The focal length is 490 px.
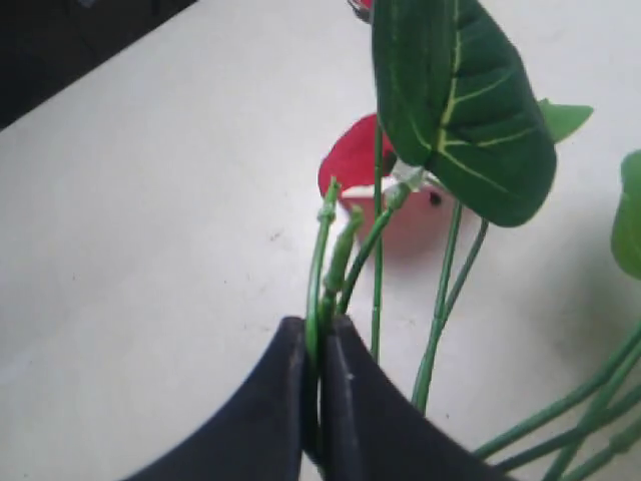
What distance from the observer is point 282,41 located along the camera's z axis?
0.54 metres

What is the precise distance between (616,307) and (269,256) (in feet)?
0.72

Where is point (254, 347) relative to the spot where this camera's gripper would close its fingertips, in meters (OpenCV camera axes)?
(-0.042, 0.053, 0.205)

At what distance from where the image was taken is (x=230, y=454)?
0.06 m

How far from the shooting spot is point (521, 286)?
0.913 ft

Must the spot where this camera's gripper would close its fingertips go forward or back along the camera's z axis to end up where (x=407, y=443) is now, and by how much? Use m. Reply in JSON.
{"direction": "back", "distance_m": 0.052}

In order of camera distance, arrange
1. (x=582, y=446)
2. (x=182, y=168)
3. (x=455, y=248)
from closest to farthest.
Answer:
(x=582, y=446)
(x=455, y=248)
(x=182, y=168)

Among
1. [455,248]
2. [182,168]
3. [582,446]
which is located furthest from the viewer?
[182,168]

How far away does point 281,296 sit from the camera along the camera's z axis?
0.34 m

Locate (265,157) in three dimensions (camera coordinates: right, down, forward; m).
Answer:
(-0.047, -0.054, 0.433)

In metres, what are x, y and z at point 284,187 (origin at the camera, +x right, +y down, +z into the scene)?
(-0.028, -0.025, 0.402)

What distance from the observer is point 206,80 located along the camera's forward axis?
55.0cm

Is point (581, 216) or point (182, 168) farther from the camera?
point (182, 168)

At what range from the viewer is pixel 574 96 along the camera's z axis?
1.137 feet

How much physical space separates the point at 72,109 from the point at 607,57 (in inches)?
23.26

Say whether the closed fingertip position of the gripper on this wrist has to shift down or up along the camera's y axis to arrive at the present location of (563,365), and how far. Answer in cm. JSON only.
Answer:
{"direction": "down", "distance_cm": 4.0}

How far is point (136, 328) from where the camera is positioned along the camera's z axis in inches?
14.76

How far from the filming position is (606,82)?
0.34 metres

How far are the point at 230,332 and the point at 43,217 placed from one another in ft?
0.95

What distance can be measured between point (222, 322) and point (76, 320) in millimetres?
141

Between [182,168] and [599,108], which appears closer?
[599,108]

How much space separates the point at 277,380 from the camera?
3.37 inches

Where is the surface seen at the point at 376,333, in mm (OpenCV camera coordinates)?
(34, 67, 292)

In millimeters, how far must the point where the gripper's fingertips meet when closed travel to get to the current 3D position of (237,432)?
51

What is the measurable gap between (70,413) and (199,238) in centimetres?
15.3

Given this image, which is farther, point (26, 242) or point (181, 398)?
point (26, 242)

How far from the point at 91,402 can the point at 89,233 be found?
16.9 cm
